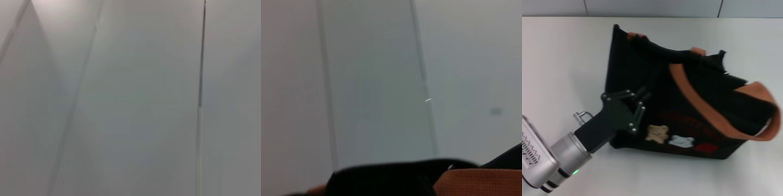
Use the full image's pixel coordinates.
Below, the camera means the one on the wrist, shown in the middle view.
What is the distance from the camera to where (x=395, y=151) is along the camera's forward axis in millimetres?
755

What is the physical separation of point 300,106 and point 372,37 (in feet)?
1.029

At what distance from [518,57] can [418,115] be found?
0.324 metres

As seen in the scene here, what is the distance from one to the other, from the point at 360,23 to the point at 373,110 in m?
0.235

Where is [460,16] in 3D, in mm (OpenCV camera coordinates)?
(213, -251, 883)

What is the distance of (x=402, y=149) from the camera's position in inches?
30.64

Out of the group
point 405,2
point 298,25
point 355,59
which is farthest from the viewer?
point 405,2

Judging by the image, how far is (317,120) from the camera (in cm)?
58.6

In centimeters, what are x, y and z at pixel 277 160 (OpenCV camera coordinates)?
(-20.7, 11.3, 50.2)

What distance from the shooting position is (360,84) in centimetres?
70.2

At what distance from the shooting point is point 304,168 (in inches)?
21.26

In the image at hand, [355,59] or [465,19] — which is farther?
[465,19]

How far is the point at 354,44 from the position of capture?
0.714 meters

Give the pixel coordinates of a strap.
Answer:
[482,183]

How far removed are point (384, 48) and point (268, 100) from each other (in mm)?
391

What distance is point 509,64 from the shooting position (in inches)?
31.03

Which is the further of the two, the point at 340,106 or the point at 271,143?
the point at 340,106
